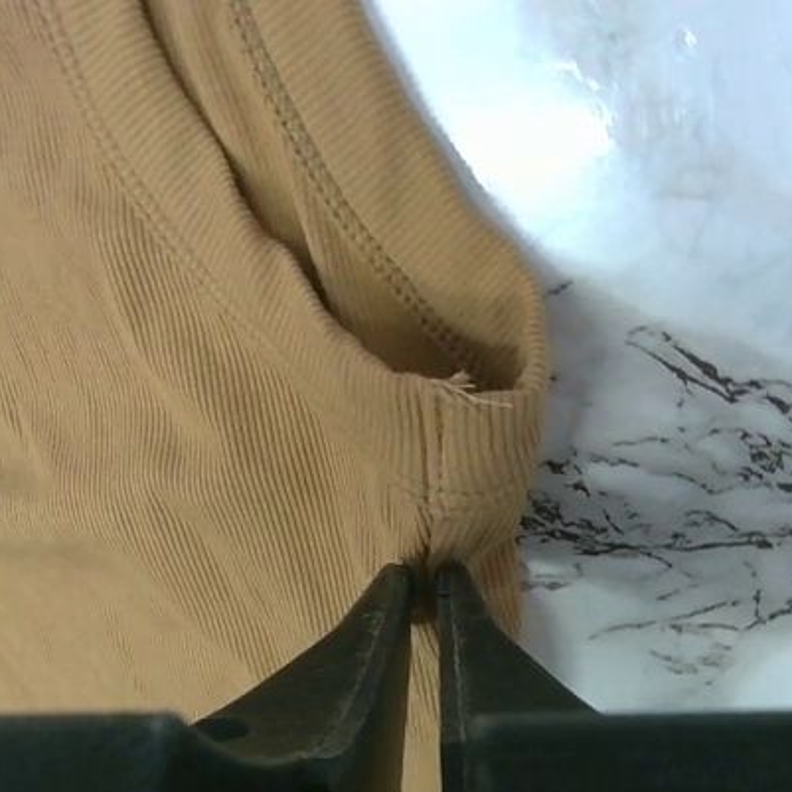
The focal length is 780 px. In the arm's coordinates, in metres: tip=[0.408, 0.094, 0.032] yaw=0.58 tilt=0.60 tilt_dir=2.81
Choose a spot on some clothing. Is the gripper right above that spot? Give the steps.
Clothing: pixel (166, 291)
Spot straight below the gripper: (452, 548)
Gap right in the image: about -0.060 m
Gap up in the image: about 0.050 m
Image right, in the arm's axes = (cos(yaw), sin(yaw)) = (cos(0.58), sin(0.58)) = (0.836, 0.548)
Image up, in the arm's axes = (-sin(yaw), cos(yaw)) = (-0.548, 0.836)
Move = gap right * image right + gap up * image up = -0.060 * (0.836, 0.548) + 0.050 * (-0.548, 0.836) = (-0.078, 0.009) m
Target = tip + move = (0.408, 0.094) + (-0.078, 0.009) = (0.330, 0.103) m
Distance to move = sqrt((-0.078)^2 + 0.009^2) = 0.079 m
Lined up (within 0.02 m)? 0.079 >= 0.02, so no
